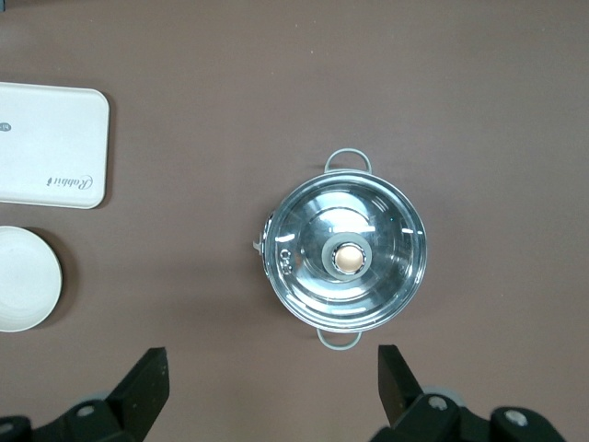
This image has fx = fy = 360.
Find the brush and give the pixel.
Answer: Can't see any brush
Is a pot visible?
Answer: Yes
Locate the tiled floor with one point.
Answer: Not in this picture
